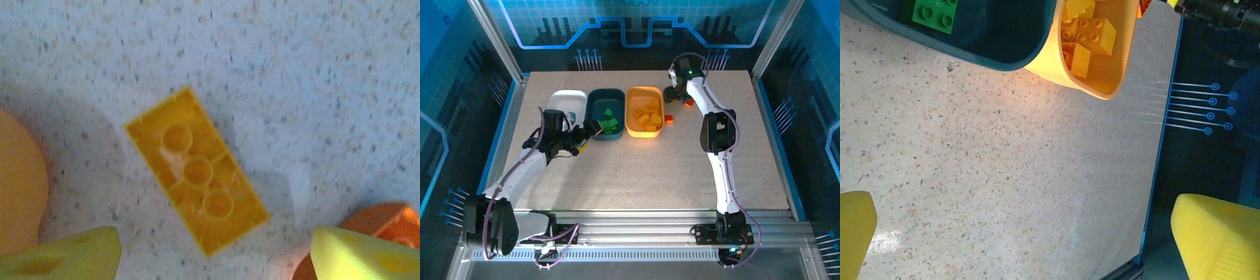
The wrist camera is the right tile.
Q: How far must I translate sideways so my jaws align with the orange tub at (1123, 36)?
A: right 12 centimetres
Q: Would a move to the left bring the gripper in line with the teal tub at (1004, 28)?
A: yes
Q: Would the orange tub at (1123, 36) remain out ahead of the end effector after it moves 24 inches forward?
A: no
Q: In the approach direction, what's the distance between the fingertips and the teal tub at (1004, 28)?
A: roughly 18 centimetres
